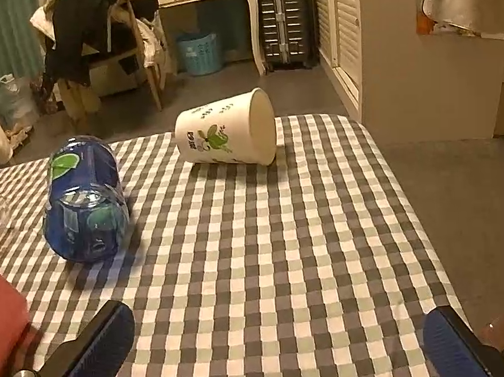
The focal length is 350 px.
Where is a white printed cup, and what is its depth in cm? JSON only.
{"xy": [227, 131], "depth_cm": 29.6}
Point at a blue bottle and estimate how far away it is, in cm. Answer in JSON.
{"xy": [87, 221], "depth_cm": 22.5}
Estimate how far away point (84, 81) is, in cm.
155.4
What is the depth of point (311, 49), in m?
2.226
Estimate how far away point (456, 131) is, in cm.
131.8
